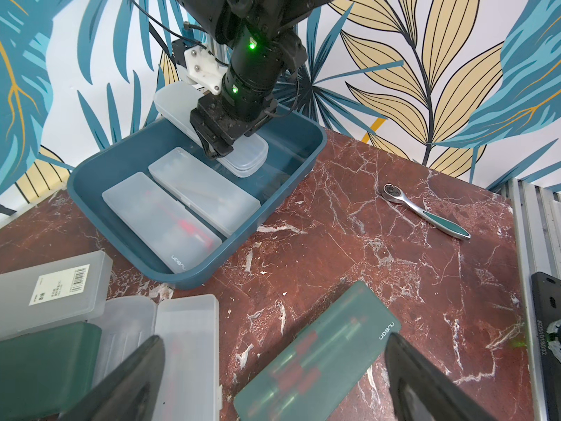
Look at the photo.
What's the distance to the ratchet wrench at (425,214) from the camera position (centimeters)? Just the number.
41.5
How far away from the viewer does the blue storage box at (189,279) sit (centimeters)? Just the number.
25.9
Could you check if the barcode label at (60,285) is closer to the camera than 40 cm?
Yes
Find the depth of the dark green case at (320,353). Measure in centimeters. Just the number.
26.4
Please determine how far apart the white case at (189,346) and the ratchet wrench at (425,214) are. Measure in centimeters. Just the number.
40.8
